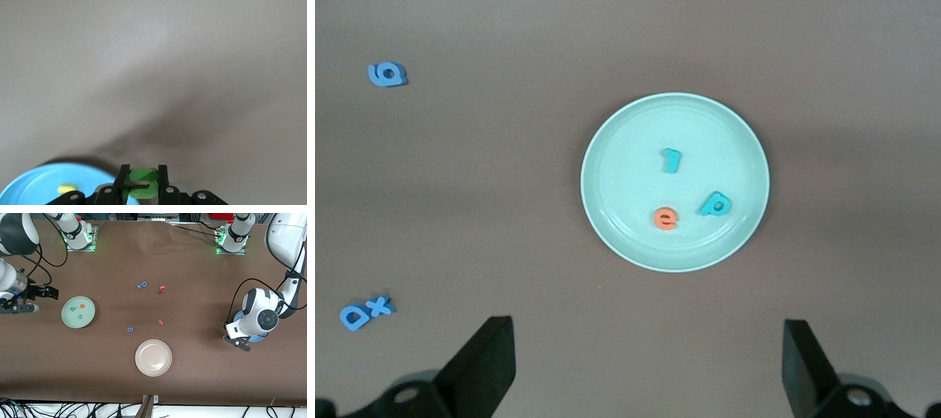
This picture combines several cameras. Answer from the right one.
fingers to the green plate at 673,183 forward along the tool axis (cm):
34.1
